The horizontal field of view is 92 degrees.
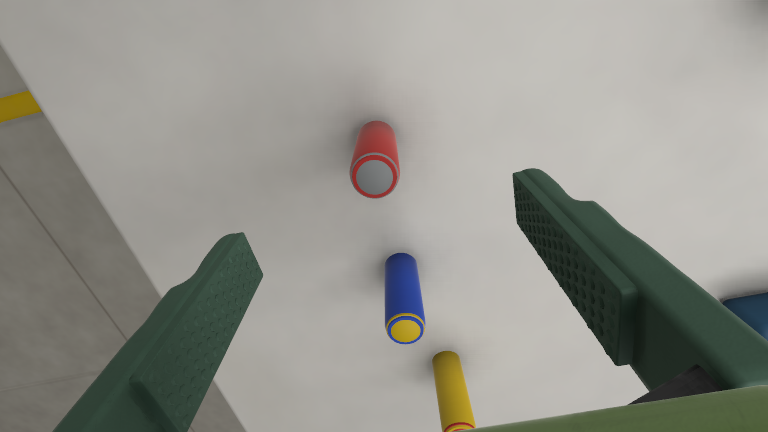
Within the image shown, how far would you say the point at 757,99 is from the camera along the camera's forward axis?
25.6 cm

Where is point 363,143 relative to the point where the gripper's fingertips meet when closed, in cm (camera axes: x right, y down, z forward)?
(-1.0, -4.7, 6.9)

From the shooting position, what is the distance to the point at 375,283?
0.325 m

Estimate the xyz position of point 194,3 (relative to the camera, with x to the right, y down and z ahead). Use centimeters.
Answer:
(-11.7, -13.1, 22.9)

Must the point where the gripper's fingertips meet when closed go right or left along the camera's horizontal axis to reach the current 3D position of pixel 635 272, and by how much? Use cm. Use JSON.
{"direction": "right", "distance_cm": 5.3}

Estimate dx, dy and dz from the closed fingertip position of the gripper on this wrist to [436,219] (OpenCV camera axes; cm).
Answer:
(4.4, -0.2, 15.1)

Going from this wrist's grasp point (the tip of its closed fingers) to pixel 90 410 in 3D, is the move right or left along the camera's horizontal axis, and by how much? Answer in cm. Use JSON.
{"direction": "left", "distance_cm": 6.0}

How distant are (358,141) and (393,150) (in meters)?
0.029

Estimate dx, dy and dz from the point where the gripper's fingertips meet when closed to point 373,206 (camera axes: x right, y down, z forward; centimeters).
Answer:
(-0.6, -1.2, 14.5)

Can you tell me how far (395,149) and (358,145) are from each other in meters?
0.022

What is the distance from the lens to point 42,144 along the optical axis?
1123mm

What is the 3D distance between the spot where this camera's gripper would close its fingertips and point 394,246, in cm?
16.3

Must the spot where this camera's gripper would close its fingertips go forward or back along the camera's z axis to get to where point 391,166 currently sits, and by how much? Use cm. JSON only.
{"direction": "forward", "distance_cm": 5.1}

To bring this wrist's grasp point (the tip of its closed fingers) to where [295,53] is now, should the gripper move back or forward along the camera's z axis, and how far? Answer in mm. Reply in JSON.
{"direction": "forward", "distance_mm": 96}

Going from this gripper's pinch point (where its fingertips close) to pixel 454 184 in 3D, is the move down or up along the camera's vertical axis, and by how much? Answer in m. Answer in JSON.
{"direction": "up", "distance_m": 0.029}

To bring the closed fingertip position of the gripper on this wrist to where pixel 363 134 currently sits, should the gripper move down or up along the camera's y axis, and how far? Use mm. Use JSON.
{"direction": "up", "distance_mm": 56}

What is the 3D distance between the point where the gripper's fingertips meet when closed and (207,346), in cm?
7.1

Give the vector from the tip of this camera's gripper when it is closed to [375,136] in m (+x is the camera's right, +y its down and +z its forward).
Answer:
(-0.003, -0.052, 0.076)

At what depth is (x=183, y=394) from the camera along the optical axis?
0.096 metres

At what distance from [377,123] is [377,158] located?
0.067 m
